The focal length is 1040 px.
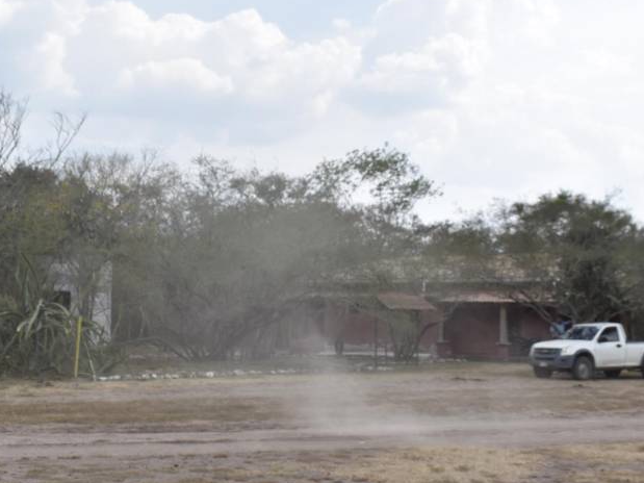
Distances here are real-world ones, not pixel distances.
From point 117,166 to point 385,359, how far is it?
13.2 m

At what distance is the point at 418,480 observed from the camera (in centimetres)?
1159

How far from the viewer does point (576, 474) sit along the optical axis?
12.5 m

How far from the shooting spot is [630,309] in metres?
39.6

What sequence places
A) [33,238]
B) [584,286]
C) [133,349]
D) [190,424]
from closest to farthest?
[190,424] → [33,238] → [133,349] → [584,286]

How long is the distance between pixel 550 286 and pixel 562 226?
2355 millimetres

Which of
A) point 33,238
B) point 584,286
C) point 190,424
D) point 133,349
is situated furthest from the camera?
point 584,286

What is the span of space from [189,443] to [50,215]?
1557cm

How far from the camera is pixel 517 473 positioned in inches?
491

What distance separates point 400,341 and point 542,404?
15458mm

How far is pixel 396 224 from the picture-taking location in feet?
121

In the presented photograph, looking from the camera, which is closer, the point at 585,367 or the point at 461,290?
the point at 585,367

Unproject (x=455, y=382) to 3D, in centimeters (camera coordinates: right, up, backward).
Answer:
(371, -394, -2915)

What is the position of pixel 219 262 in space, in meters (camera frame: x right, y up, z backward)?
(-3.28, -0.68, -32.92)

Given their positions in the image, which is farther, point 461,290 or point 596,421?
point 461,290

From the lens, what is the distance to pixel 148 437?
603 inches

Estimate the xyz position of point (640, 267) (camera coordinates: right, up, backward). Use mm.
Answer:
(11719, -939, -38739)

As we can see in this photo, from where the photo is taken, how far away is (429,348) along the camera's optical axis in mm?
44407

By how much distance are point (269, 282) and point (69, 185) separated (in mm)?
7126

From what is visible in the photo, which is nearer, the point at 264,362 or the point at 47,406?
the point at 47,406

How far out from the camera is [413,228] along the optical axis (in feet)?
123

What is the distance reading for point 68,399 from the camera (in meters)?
21.3

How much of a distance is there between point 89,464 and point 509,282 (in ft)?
98.0
